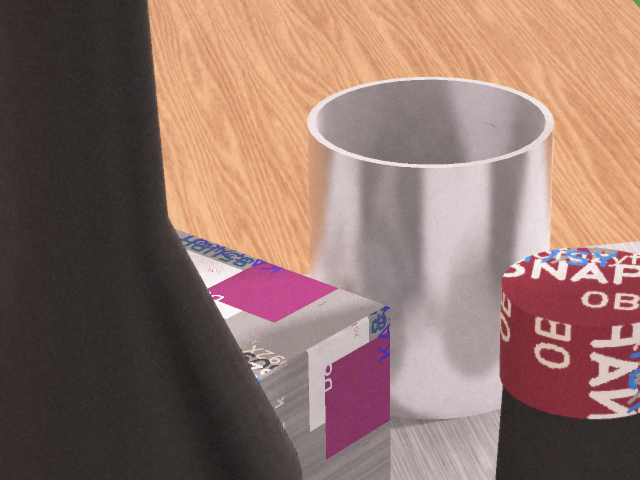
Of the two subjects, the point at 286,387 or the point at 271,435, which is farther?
the point at 286,387

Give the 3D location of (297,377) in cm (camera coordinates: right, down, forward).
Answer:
(-0.7, 4.0, 60.4)

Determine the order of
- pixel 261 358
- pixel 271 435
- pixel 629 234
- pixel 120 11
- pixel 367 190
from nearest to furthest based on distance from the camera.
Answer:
pixel 120 11 → pixel 271 435 → pixel 261 358 → pixel 367 190 → pixel 629 234

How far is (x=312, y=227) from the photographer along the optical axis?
2.526ft

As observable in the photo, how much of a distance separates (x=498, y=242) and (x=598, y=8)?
2.927 m

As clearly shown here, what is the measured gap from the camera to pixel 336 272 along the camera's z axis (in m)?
0.758

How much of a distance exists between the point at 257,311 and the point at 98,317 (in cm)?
28.8

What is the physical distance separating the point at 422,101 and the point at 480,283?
0.311ft

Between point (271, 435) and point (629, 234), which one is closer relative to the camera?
point (271, 435)

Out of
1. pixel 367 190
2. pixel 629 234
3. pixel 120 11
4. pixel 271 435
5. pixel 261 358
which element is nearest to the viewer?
pixel 120 11

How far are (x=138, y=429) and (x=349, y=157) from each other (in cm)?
39.7

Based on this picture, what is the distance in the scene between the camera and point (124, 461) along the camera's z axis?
0.342 meters

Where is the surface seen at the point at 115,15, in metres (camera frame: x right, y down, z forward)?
(-0.033, -0.036, 0.328)

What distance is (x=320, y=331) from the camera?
0.616m

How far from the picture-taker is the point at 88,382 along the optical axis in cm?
34.1

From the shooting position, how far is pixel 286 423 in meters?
0.606

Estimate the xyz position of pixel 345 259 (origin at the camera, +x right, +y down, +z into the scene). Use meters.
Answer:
(0.009, 0.007, 0.752)

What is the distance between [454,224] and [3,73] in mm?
415

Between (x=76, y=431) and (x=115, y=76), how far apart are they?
59 mm

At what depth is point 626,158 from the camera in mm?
2993

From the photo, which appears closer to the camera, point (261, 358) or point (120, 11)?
point (120, 11)

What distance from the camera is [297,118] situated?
3157mm

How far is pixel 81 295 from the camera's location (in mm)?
340
